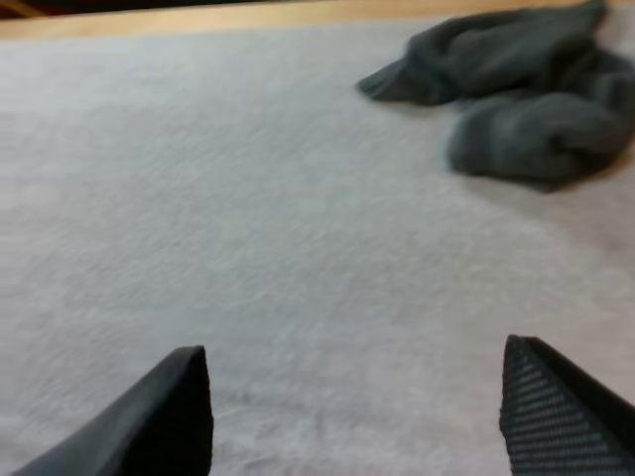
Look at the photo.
Give the depth of the point at (141, 138) relative to the camera.
[a] 24.2 cm [b] 15.0 cm [c] 38.9 cm [d] 62.5 cm
[d]
Depth comparison between the point at (284, 389) and the point at (471, 185): which is farther?
[a] the point at (284, 389) [b] the point at (471, 185)
[b]
I need to know if the point at (109, 372) is closer than 33 cm to the camera.
[a] Yes [b] No
[b]
